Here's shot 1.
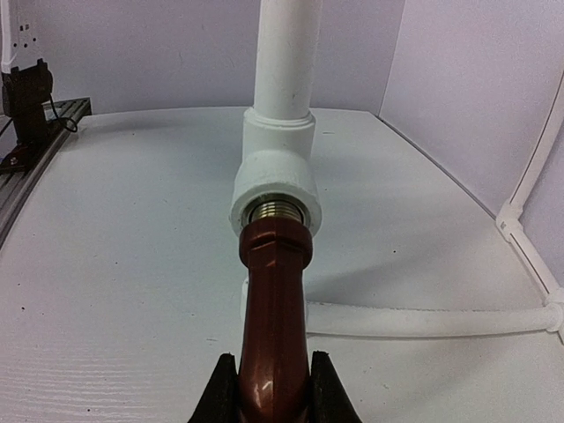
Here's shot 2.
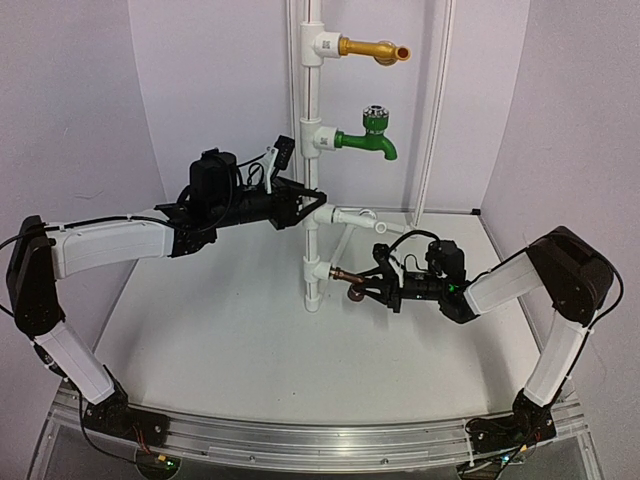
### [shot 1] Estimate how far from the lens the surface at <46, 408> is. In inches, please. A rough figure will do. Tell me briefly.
Measured from the camera, the surface at <46, 408> is 6 inches away.

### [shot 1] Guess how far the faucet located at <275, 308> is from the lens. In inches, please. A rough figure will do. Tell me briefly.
Relative to the camera, the faucet located at <275, 308> sits at a depth of 4 inches.

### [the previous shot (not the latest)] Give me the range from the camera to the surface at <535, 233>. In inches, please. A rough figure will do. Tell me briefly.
Along the camera's viewing axis, the surface at <535, 233> is 14 inches out.

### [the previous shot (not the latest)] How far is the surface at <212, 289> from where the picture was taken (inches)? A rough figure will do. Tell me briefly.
The surface at <212, 289> has a depth from the camera of 10 inches.

